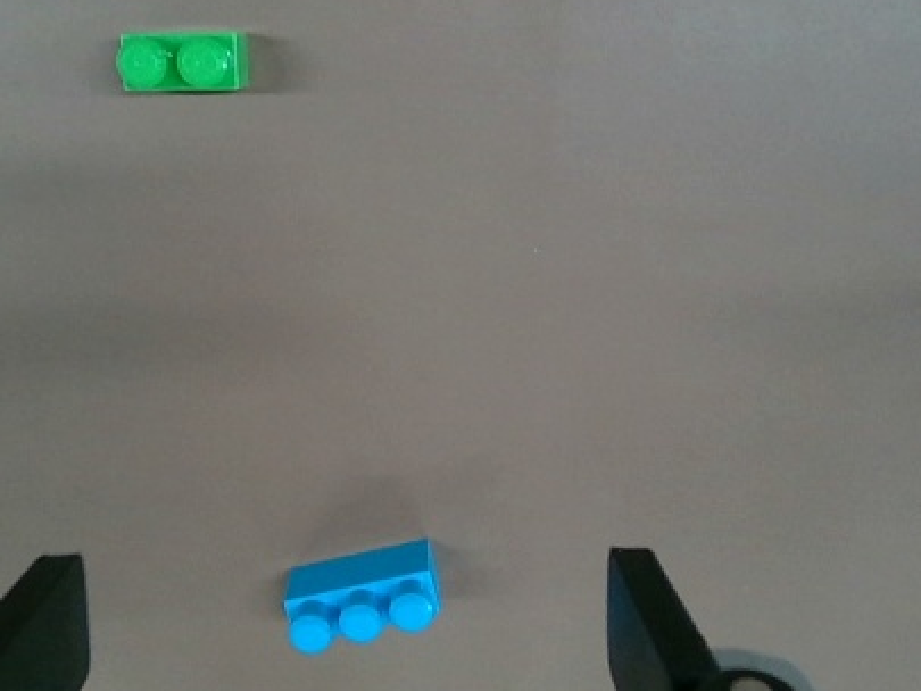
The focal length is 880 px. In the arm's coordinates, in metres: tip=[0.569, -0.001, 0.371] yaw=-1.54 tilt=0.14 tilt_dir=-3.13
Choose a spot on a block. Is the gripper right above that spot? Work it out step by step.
Block: pixel (362, 594)
Going straight down, the gripper lands at: (390, 197)
Error right in the picture ≈ -0.023 m
Error up in the picture ≈ -0.242 m
Picture right, in the arm's axes = (cos(yaw), sin(yaw)) = (cos(-1.54), sin(-1.54)) = (0.031, -1.000)
Picture up, in the arm's axes = (-sin(yaw), cos(yaw)) = (1.000, 0.031)
Move = error right × picture right + error up × picture up = -0.023 × (0.031, -1.000) + (-0.242) × (1.000, 0.031) = (-0.243, 0.015) m
Target = tip + move = (0.569, -0.001) + (-0.243, 0.015) = (0.326, 0.014) m
Length of the move = √((-0.243)² + 0.015²) = 0.243 m
Lined up (within 0.02 m)? 0.243 ≥ 0.02, so no
